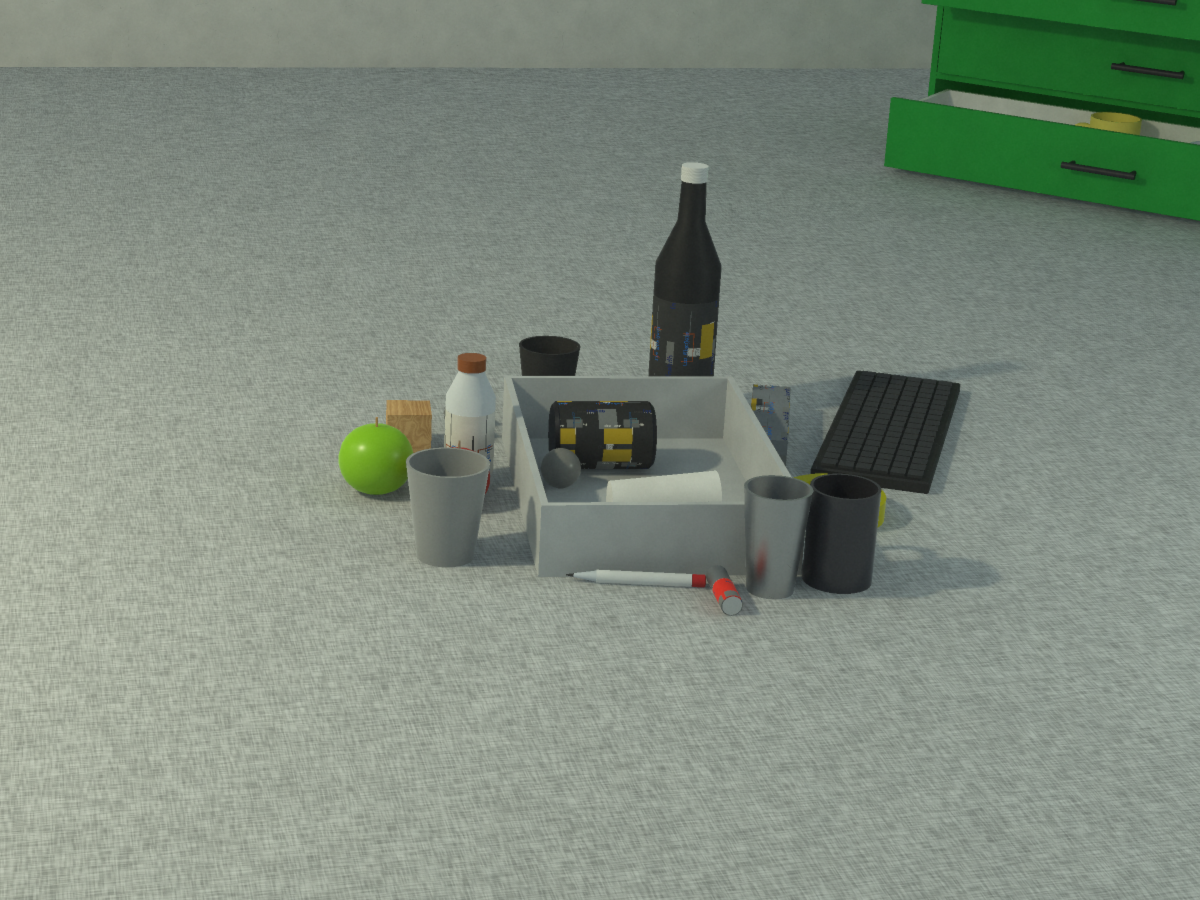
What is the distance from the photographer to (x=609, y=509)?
2.05 metres

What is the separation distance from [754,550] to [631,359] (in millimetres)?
715

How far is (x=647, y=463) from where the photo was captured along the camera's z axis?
231.4cm

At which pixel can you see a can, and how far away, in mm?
[605, 433], 2290 mm

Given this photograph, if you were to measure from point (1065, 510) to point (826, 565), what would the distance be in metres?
0.37

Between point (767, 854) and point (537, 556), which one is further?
point (537, 556)

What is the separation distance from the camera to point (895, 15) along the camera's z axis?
4664mm

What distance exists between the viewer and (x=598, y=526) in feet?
6.74

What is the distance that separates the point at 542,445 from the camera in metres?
2.39

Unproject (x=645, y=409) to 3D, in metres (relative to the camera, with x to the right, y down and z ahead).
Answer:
(0.049, -0.044, 2.309)

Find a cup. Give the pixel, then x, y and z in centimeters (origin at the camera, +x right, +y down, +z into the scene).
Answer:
[446,503], at (-14.7, 5.1, 204.2)

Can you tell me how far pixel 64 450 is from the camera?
7.589 ft

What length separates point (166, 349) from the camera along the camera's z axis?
2649 mm

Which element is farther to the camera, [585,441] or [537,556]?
[585,441]

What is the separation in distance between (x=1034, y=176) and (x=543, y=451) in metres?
1.54

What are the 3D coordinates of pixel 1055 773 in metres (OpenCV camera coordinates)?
(0.373, 0.265, 1.751)

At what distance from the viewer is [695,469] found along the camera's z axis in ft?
7.70

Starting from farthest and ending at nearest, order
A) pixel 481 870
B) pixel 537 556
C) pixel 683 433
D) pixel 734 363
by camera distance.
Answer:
pixel 734 363, pixel 683 433, pixel 537 556, pixel 481 870

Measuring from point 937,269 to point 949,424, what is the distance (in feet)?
2.29
